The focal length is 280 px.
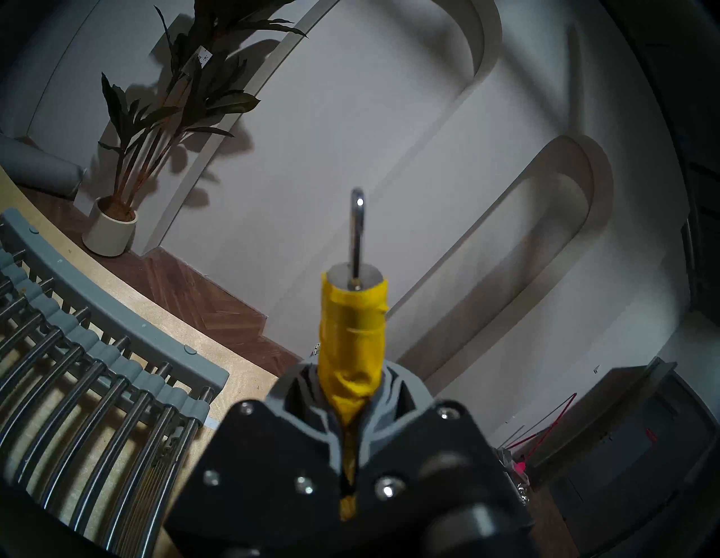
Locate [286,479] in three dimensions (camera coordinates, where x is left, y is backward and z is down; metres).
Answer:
(0.015, -0.057, 0.046)

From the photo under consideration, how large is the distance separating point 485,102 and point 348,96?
68.4 cm

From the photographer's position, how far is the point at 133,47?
95.1 cm

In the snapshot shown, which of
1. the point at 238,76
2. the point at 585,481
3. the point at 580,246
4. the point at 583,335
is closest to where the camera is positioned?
the point at 238,76

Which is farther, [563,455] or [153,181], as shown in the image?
[563,455]

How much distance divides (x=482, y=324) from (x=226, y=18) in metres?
2.266

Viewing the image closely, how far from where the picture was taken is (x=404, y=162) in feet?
4.511

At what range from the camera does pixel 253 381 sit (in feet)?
1.043

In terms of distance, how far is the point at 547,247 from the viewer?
1789mm

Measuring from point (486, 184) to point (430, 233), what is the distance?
39.2cm

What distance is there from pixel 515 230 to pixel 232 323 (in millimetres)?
1840

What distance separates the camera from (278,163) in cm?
142.2

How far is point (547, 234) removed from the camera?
1.748m

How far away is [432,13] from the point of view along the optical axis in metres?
1.178

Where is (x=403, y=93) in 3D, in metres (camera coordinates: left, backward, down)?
(-0.259, -1.340, -0.957)

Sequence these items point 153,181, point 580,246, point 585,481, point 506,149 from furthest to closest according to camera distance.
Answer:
point 585,481 → point 580,246 → point 506,149 → point 153,181

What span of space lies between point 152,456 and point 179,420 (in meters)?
0.032

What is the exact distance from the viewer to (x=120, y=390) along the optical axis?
0.134 m

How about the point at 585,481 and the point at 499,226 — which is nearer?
the point at 499,226

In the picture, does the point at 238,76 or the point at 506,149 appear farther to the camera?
the point at 506,149

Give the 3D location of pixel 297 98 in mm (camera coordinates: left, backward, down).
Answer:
(286, -1304, -905)

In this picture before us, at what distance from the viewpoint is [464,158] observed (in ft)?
4.338

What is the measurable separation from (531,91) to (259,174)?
149.7 centimetres
